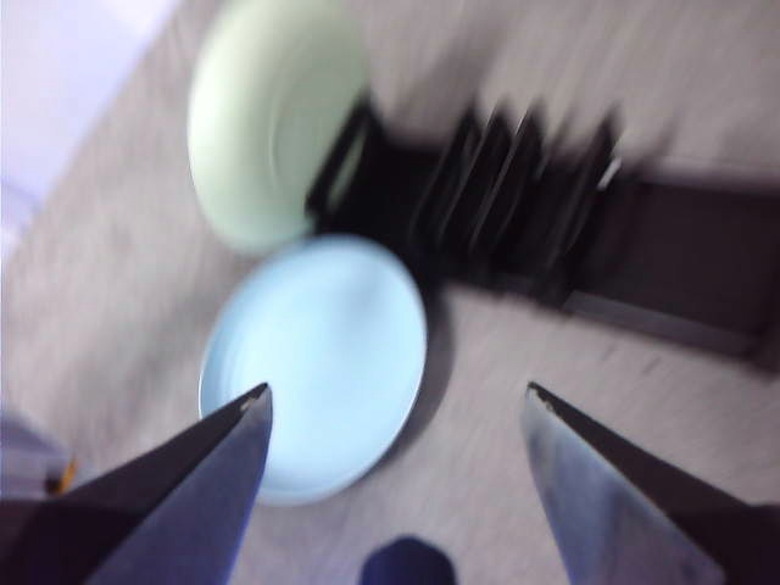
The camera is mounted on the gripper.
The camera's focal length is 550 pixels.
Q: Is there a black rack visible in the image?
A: Yes, there is.
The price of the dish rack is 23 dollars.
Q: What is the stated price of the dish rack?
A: The stated price of the dish rack is 23 dollars.
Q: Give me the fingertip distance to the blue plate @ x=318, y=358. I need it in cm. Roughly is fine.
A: 32
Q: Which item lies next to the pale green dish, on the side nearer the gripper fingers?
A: The light blue plate lies next to the pale green dish on that side.
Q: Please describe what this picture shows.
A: The picture is a blurry view from above a grey surface, showing a light blue plate, a pale green dish and a black rack, with two gripper fingers at the lower edge.
